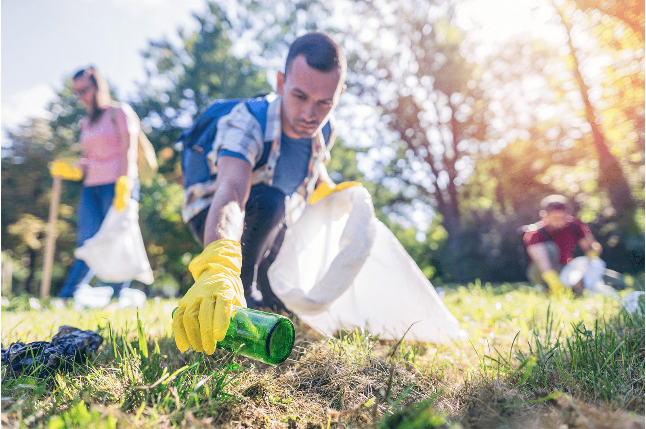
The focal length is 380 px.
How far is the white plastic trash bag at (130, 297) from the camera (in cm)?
376.0
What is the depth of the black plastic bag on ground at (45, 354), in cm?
122.7
